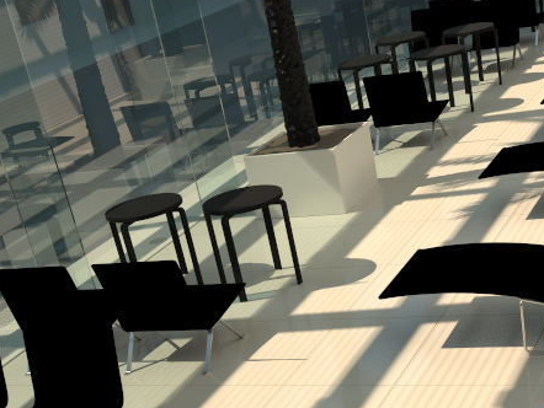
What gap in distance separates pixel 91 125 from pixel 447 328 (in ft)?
13.6

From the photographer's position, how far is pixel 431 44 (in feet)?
56.6

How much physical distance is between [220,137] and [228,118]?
108 cm

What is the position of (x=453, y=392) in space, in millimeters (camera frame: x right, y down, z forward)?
(1146, 1160, 6707)

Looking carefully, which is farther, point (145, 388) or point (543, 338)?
point (145, 388)

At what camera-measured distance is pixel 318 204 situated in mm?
11107

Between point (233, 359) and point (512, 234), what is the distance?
2.90 meters

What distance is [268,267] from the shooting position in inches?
389

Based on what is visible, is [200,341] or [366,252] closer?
[200,341]

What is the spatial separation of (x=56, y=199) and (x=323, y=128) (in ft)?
12.2

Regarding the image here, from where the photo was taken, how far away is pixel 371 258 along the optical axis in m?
9.54

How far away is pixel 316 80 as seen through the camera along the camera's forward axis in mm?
14061

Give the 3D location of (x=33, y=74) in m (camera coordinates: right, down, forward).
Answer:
(-1.96, -1.02, 9.66)

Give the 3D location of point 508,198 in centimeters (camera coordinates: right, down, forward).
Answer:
(224, -6, 1040)

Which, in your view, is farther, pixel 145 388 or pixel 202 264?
pixel 202 264

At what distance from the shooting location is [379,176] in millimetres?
12120

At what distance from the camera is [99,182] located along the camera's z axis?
33.8 feet

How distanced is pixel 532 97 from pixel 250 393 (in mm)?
8190

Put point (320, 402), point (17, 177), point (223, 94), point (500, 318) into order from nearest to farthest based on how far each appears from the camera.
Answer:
point (320, 402), point (500, 318), point (17, 177), point (223, 94)

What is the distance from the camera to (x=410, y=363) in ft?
23.9

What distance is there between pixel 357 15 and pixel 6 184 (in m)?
8.24

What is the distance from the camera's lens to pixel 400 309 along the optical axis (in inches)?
325

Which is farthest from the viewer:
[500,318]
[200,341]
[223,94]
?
[223,94]
